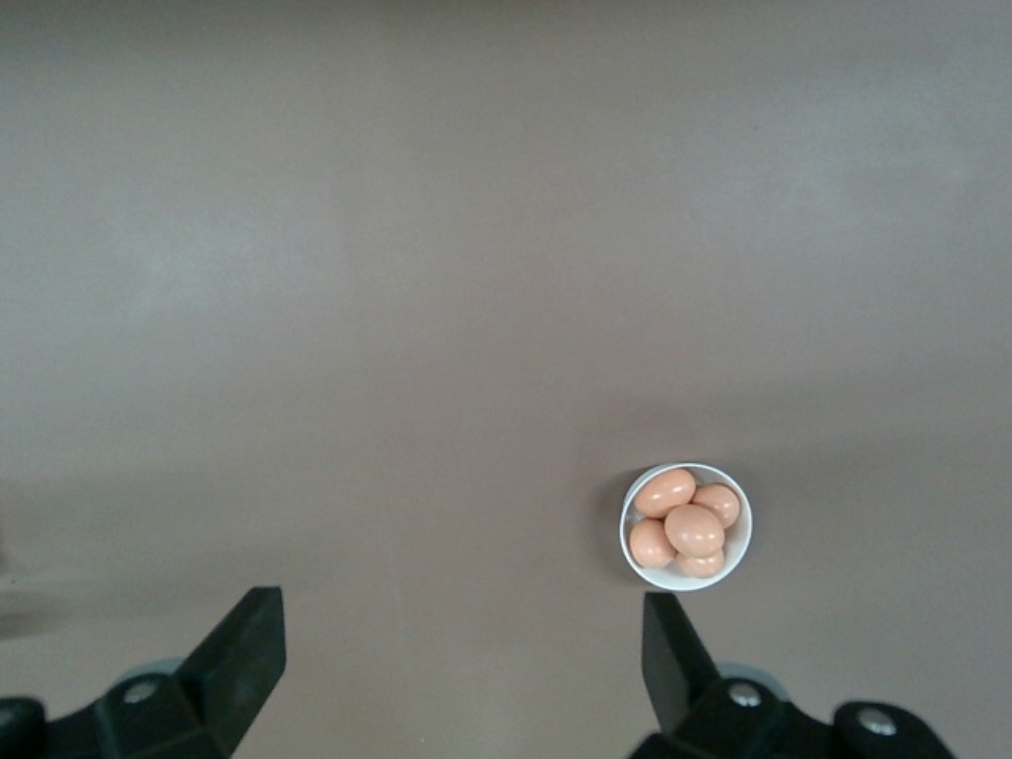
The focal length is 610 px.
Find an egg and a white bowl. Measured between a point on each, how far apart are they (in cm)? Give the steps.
Egg: at (666, 490), depth: about 54.7 cm
White bowl: at (669, 577), depth: about 55.3 cm
Gap across the image: about 8.0 cm
Depth gap = 55.3 - 54.7 = 0.6 cm
Total distance = sqrt(gap across the image^2 + depth gap^2) = sqrt(8.0^2 + 0.6^2) = 8.0 cm
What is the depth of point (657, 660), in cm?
13.3
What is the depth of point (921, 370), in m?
0.573
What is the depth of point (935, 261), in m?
0.558
